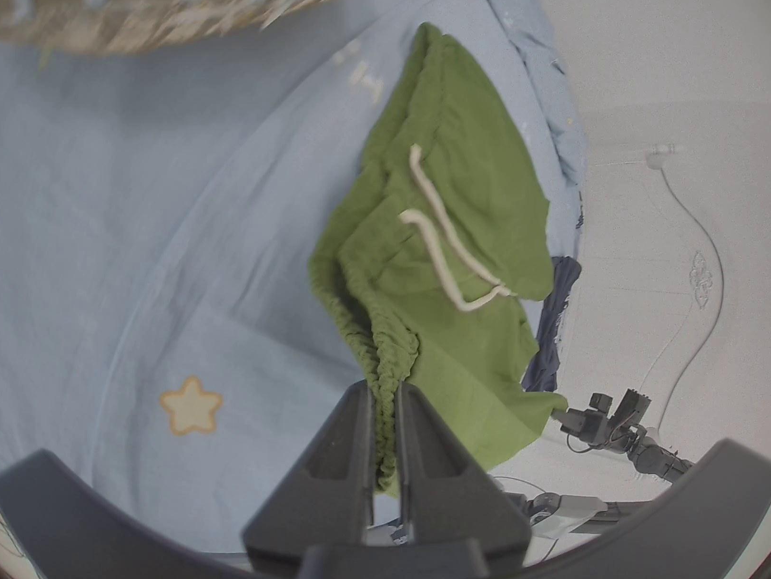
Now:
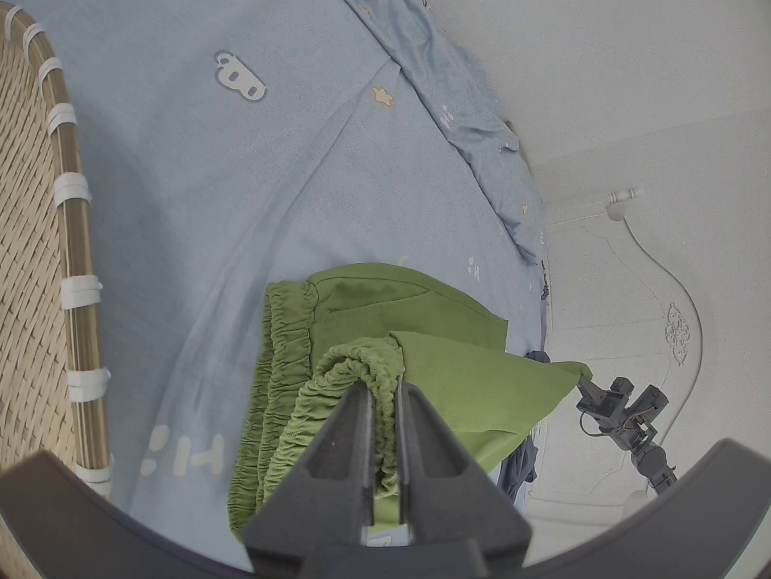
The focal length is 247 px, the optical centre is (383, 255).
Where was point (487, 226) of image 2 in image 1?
[536, 116]
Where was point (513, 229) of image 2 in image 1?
[558, 138]
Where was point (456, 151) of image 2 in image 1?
[514, 49]
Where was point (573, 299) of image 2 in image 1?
[605, 232]
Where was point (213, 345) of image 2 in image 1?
[385, 36]
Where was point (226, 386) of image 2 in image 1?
[388, 59]
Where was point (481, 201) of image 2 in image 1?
[532, 96]
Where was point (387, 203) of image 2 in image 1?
[470, 43]
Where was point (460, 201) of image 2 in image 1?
[516, 81]
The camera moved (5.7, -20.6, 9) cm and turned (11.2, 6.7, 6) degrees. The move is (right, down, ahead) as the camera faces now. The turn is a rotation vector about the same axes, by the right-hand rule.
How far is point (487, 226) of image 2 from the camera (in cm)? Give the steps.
Match in image 1: (536, 116)
Lens distortion: too large to triangulate
Estimated depth ≈ 51.1 cm
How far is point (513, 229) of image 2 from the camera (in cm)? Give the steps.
Match in image 1: (558, 138)
Lens distortion: too large to triangulate
Estimated depth ≈ 64.3 cm
